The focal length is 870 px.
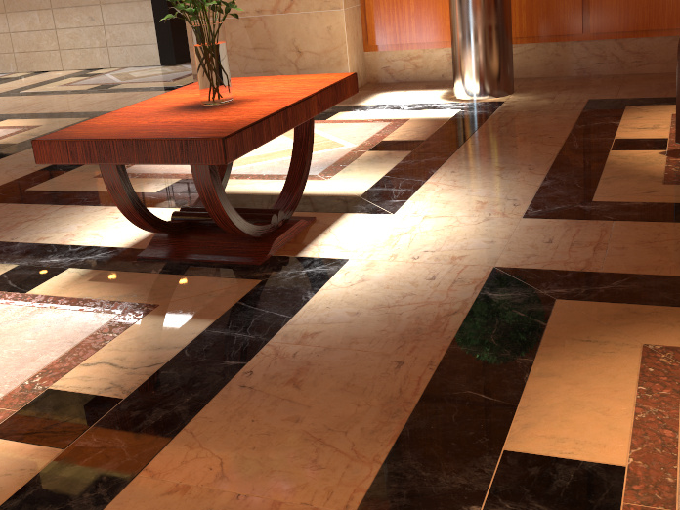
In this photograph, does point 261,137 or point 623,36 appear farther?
point 623,36

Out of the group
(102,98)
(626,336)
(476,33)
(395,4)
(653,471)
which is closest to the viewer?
(653,471)

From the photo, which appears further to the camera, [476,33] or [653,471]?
[476,33]

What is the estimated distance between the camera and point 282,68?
21.2 ft

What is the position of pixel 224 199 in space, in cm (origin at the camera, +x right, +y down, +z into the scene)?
(-38, -18, 286)

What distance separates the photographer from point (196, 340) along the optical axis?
2.49 m

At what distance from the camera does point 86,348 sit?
2.51m

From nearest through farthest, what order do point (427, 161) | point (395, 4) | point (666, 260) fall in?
point (666, 260) < point (427, 161) < point (395, 4)

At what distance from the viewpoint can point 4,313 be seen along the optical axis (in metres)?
2.82

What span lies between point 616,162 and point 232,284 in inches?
76.0

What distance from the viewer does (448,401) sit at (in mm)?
2059

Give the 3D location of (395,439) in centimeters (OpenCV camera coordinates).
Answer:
(12, 40, 193)

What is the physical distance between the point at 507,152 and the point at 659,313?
1917 mm

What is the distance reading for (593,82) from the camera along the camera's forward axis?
18.9 feet

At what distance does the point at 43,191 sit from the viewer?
4347 mm

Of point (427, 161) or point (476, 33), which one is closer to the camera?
point (427, 161)

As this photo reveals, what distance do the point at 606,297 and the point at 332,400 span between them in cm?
92

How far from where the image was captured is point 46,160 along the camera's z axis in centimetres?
280

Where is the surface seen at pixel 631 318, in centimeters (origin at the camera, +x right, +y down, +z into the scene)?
(79, 17, 238)

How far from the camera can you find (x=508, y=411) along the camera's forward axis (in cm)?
199

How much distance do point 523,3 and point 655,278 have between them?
12.6ft

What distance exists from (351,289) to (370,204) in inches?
35.8

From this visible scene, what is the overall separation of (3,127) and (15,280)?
3611 mm
